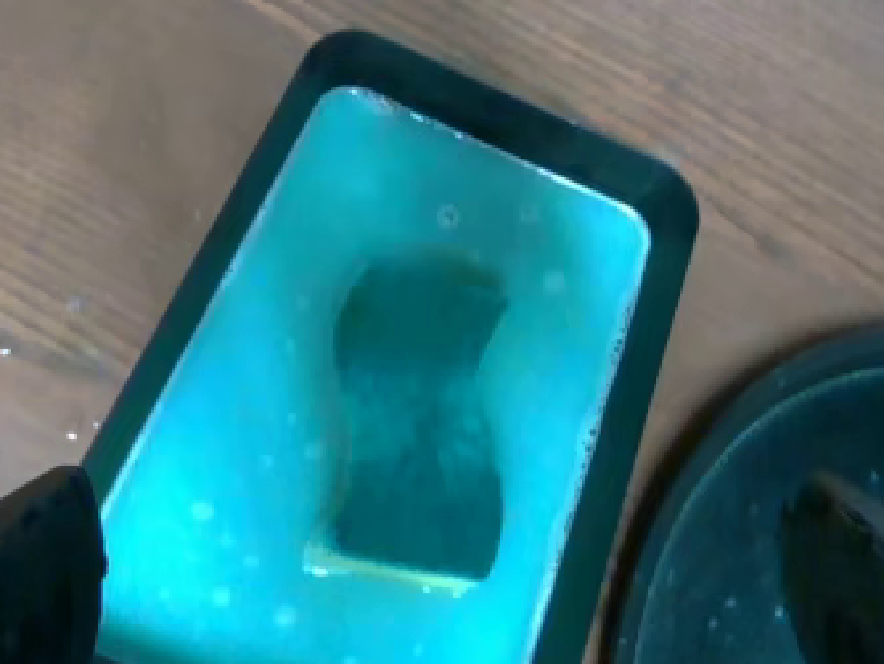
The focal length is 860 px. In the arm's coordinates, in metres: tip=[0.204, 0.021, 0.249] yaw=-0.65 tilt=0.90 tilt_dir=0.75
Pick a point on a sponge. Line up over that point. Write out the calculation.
Sponge: at (416, 408)
Spot straight below the gripper: (292, 573)
Gap right in the image ≈ 0.042 m
Gap up in the image ≈ 0.059 m
Image right, in the arm's axes = (cos(yaw), sin(yaw)) = (cos(-0.65), sin(-0.65)) = (0.796, -0.605)
Image up, in the arm's axes = (-sin(yaw), cos(yaw)) = (0.605, 0.796)
Move = gap right × image right + gap up × image up = 0.042 × (0.796, -0.605) + 0.059 × (0.605, 0.796) = (0.069, 0.022) m
New position = tip + move = (0.204, 0.021) + (0.069, 0.022) = (0.273, 0.043) m
Length of the move = √(0.069² + 0.022²) = 0.072 m
Already lined up (within 0.02 m)? 0.072 ≥ 0.02, so no
